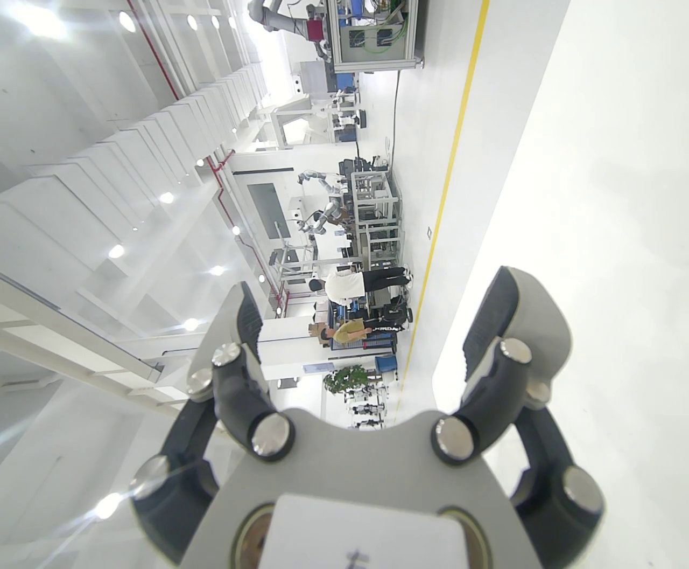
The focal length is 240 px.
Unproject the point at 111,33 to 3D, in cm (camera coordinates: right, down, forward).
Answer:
(-412.8, -377.9, 383.9)

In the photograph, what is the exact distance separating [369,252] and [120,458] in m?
5.77

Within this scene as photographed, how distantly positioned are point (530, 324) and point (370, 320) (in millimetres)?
4612

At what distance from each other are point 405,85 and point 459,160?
6.558 feet

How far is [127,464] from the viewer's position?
433.9 cm

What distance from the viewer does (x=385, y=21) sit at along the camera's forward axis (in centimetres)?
231.3

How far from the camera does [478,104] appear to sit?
159.7 cm

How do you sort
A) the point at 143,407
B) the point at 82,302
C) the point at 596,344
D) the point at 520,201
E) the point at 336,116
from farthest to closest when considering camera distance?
the point at 336,116 > the point at 143,407 > the point at 82,302 > the point at 520,201 > the point at 596,344

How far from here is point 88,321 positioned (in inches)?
149.53

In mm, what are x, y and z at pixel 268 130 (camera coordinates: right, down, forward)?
(-2795, -3935, 6927)

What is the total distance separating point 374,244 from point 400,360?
2703 millimetres

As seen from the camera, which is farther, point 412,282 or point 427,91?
point 412,282

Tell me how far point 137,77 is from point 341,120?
4.18m

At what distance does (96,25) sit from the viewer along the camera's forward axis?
11.939 feet

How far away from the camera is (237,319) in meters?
0.10

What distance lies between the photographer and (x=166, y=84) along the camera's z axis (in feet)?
15.86

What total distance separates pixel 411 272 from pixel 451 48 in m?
2.65

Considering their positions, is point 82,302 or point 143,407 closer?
point 82,302

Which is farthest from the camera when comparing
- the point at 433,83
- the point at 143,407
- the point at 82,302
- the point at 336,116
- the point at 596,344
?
the point at 336,116

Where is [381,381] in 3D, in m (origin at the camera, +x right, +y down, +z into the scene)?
(0.434, 3.020, 6.245)

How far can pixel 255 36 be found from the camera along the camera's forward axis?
6.04 m

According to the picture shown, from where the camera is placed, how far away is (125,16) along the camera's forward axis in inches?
158.47

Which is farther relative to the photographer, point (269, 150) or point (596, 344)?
point (269, 150)
